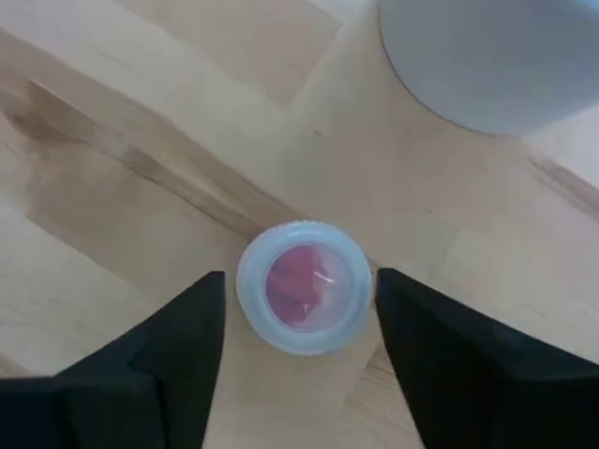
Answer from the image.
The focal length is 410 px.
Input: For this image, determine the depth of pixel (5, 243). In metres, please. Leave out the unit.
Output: 0.145
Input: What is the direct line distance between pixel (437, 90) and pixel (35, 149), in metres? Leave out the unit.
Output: 0.153
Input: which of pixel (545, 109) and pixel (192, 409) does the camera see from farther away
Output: pixel (545, 109)
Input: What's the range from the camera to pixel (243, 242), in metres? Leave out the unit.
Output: 0.155
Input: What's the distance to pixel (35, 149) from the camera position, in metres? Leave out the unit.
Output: 0.150
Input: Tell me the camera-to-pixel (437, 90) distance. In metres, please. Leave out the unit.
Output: 0.152
